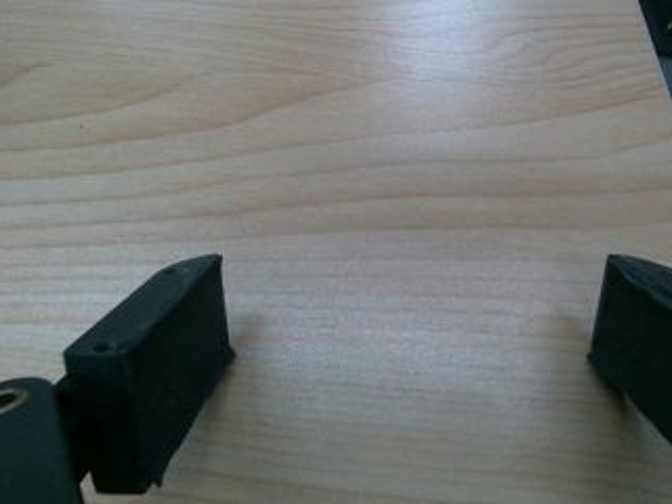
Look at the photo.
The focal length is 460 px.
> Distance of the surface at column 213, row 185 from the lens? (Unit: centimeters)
roughly 12.8 centimeters
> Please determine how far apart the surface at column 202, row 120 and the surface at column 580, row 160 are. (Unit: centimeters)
roughly 11.1 centimeters
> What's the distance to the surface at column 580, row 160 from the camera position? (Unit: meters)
roughly 0.124 meters
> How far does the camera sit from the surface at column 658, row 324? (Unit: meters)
roughly 0.069 meters
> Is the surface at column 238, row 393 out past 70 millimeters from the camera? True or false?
true
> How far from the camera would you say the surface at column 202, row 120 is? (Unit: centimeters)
roughly 14.0 centimeters
